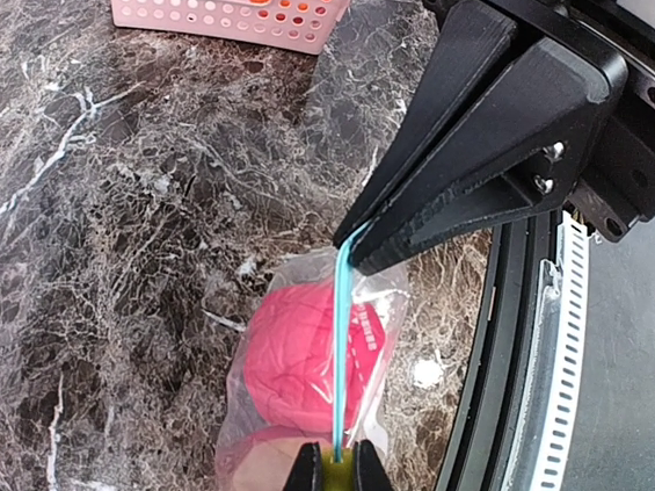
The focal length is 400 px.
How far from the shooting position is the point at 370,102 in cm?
32.8

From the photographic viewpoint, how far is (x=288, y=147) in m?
0.286

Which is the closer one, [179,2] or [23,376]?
[23,376]

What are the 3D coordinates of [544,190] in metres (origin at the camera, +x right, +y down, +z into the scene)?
(0.067, -0.017, 0.110)

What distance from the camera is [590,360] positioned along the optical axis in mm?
300

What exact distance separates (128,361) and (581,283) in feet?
1.251

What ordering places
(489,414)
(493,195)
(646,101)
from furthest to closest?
(489,414), (493,195), (646,101)

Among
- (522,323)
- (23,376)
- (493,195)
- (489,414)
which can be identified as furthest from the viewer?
(522,323)

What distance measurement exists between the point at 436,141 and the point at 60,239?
229 mm

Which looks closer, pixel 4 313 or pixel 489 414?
pixel 4 313

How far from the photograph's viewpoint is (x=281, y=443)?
117 mm

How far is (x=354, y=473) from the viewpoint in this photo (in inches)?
3.16

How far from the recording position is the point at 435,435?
23.8 cm

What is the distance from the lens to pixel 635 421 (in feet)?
0.958

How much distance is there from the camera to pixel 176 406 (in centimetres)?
20.1

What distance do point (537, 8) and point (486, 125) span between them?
0.037m

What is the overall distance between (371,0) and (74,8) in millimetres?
320

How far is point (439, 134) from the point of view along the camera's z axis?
9.5cm

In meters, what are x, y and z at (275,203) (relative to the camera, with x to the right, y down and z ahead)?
(-0.035, -0.028, 0.266)

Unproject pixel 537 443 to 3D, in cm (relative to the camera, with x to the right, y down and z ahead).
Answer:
(16.4, 15.5, 25.5)

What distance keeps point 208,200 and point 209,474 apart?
17.0 centimetres

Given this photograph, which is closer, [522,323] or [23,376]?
[23,376]

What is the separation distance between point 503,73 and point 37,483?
0.925ft
